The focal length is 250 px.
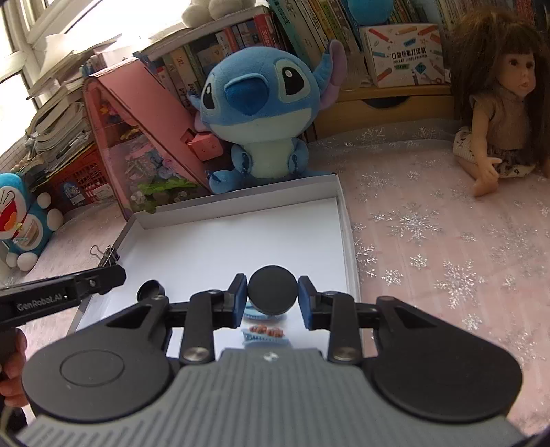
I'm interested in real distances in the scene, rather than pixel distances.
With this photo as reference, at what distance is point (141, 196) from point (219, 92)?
0.213m

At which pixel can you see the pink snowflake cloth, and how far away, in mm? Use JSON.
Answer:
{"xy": [447, 240], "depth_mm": 209}

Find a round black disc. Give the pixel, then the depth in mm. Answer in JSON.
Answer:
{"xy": [273, 293], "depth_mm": 134}

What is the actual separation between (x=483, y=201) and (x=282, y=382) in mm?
306

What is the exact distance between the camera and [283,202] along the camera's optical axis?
0.307 meters

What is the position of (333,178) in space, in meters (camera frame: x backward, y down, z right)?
(-0.279, -0.045, 0.070)

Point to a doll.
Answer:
(498, 99)

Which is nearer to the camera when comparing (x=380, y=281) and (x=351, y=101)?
(x=380, y=281)

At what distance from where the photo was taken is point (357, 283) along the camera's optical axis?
178mm

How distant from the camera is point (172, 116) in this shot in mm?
330

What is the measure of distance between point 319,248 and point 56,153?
0.561 metres

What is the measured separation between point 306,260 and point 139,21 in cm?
61.2

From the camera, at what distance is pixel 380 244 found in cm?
23.4

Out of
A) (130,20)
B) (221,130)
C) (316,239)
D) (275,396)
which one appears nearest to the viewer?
(275,396)

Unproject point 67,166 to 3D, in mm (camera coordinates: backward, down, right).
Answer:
(-429, -116, -456)

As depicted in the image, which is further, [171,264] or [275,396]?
[171,264]

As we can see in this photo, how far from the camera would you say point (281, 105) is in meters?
0.254

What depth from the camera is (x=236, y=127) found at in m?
0.273

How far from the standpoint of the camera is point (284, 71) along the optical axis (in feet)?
0.801

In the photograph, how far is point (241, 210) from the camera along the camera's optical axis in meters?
0.321
